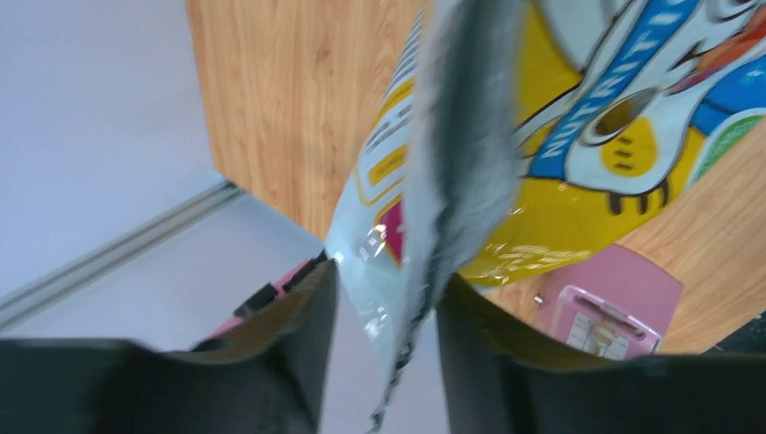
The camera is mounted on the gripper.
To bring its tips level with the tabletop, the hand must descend 9.5 inches.
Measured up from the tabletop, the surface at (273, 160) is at 0.0 inches.
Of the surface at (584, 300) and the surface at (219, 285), the surface at (219, 285) is higher.
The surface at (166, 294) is 7.6 inches above the tabletop.
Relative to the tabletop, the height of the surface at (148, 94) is 3.0 inches.
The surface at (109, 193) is 6.7 inches above the tabletop.
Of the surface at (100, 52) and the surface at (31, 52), the surface at (31, 52) is higher.
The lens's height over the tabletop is 13.0 inches.
